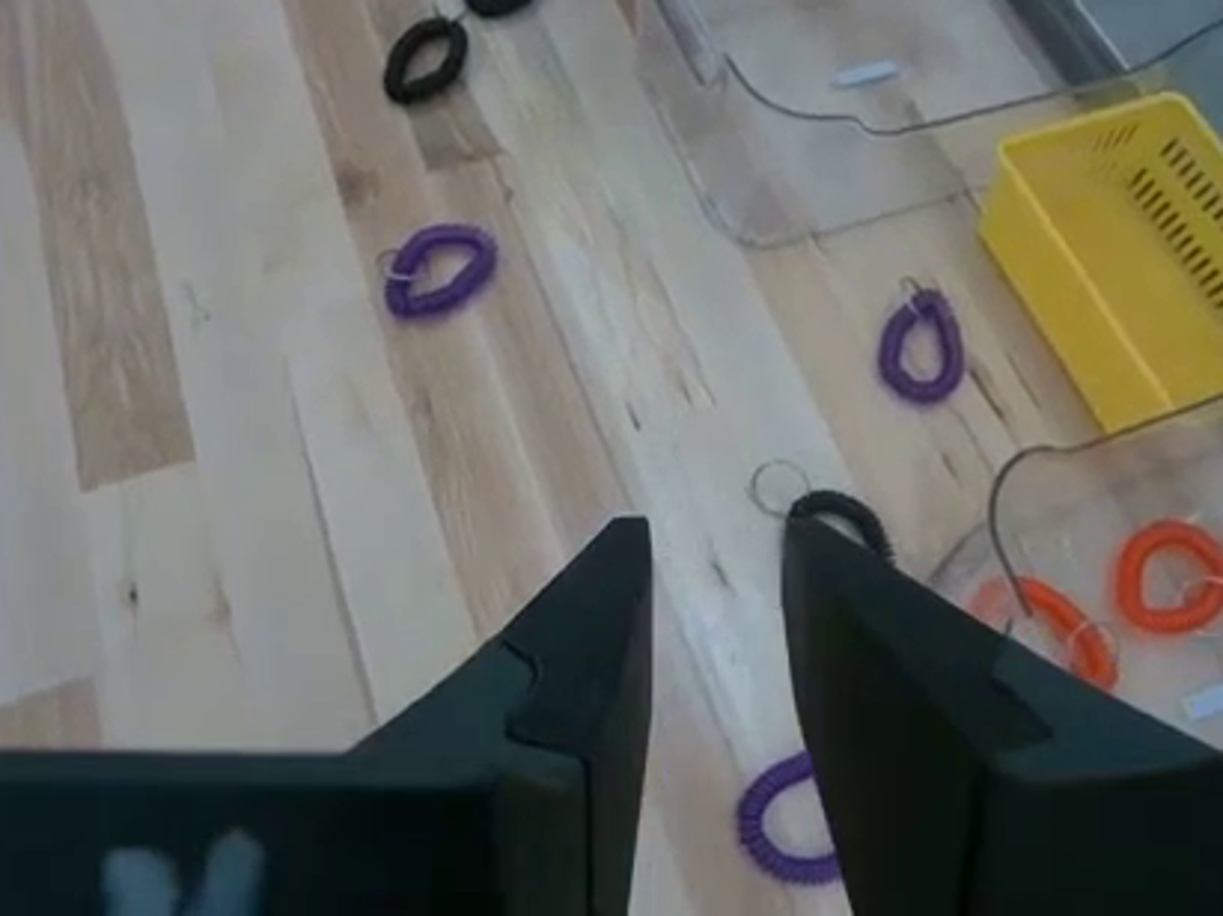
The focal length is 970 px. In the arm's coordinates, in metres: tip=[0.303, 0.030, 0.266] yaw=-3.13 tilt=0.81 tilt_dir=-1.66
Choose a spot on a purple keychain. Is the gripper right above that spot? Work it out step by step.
Purple keychain: at (415, 304)
Where the gripper would land: (582, 756)
Gap right in the image ≈ -0.079 m
Gap up in the image ≈ 0.191 m
Image right, in the arm's axes = (cos(yaw), sin(yaw)) = (cos(-3.13), sin(-3.13)) = (-1.000, -0.012)
Image up, in the arm's axes = (-sin(yaw), cos(yaw)) = (0.012, -1.000)
Move = gap right × image right + gap up × image up = -0.079 × (-1.000, -0.012) + 0.191 × (0.012, -1.000) = (0.081, -0.190) m
Goal = tip + move = (0.303, 0.030) + (0.081, -0.190) = (0.384, -0.160) m
Length of the move = √(0.081² + (-0.190)²) = 0.207 m
Lined up (within 0.02 m)? 0.207 ≥ 0.02, so no
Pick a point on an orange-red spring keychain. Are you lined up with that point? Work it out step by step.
Orange-red spring keychain: at (1167, 533)
Where the gripper would land: (582, 756)
Gap right in the image ≈ 0.254 m
Gap up in the image ≈ 0.091 m
Image right, in the arm's axes = (cos(yaw), sin(yaw)) = (cos(-3.13), sin(-3.13)) = (-1.000, -0.012)
Image up, in the arm's axes = (-sin(yaw), cos(yaw)) = (0.012, -1.000)
Move = gap right × image right + gap up × image up = 0.254 × (-1.000, -0.012) + 0.091 × (0.012, -1.000) = (-0.253, -0.094) m
Goal = tip + move = (0.303, 0.030) + (-0.253, -0.094) = (0.050, -0.064) m
Length of the move = √((-0.253)² + (-0.094)²) = 0.270 m
Lined up (within 0.02 m)? 0.270 ≥ 0.02, so no
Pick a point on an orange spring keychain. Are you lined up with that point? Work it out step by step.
Orange spring keychain: at (1069, 620)
Where the gripper would land: (582, 756)
Gap right in the image ≈ 0.201 m
Gap up in the image ≈ 0.054 m
Image right, in the arm's axes = (cos(yaw), sin(yaw)) = (cos(-3.13), sin(-3.13)) = (-1.000, -0.012)
Image up, in the arm's axes = (-sin(yaw), cos(yaw)) = (0.012, -1.000)
Move = gap right × image right + gap up × image up = 0.201 × (-1.000, -0.012) + 0.054 × (0.012, -1.000) = (-0.200, -0.056) m
Goal = tip + move = (0.303, 0.030) + (-0.200, -0.056) = (0.103, -0.026) m
Length of the move = √((-0.200)² + (-0.056)²) = 0.208 m
Lined up (within 0.02 m)? 0.208 ≥ 0.02, so no
